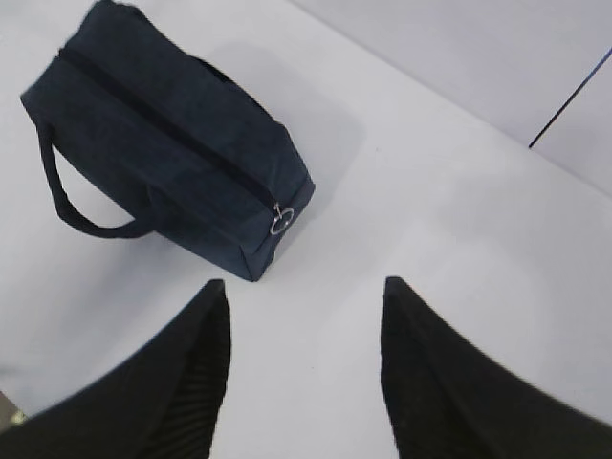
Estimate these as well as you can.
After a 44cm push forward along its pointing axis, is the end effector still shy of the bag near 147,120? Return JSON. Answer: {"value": false}
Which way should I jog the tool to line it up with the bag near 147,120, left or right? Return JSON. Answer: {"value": "left"}
